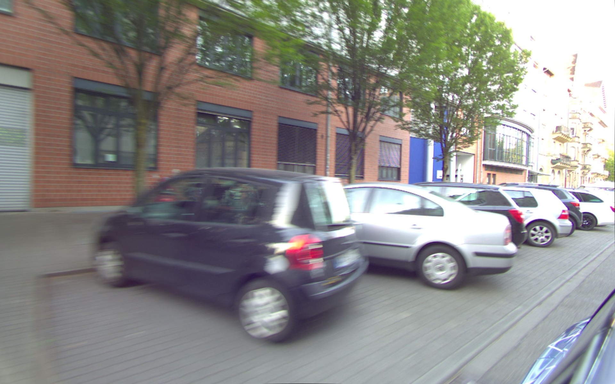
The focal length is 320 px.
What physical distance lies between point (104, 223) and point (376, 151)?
1585cm

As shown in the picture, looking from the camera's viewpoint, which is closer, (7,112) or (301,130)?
(7,112)

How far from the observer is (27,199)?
28.8 feet

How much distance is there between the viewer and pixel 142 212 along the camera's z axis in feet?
12.4

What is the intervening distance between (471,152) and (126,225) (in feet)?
93.1

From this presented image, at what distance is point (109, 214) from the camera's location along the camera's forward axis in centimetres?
421

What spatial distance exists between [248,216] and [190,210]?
2.53 feet

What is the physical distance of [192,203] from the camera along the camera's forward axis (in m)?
3.50

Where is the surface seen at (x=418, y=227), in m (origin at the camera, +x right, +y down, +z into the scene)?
(1.69, 0.56, 4.67)

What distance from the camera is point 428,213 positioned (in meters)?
4.68

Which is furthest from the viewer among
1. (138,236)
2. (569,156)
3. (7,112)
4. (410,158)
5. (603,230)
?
(569,156)

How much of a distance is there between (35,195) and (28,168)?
2.46 feet

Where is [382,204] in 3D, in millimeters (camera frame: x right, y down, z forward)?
(1226, 244, 4919)

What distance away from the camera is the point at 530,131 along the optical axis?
33.4 metres

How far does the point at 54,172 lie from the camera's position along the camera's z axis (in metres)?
8.99

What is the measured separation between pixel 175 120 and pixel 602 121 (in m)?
88.7

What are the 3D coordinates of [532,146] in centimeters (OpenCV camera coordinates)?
(2497, -445, 3460)

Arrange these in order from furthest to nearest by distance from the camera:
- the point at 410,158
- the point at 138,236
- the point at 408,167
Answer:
the point at 410,158
the point at 408,167
the point at 138,236

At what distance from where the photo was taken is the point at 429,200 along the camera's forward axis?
479 centimetres

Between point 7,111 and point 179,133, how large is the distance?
4.46 metres

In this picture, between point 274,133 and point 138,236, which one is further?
point 274,133

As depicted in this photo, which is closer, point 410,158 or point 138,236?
point 138,236

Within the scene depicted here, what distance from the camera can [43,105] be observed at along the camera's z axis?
878 cm
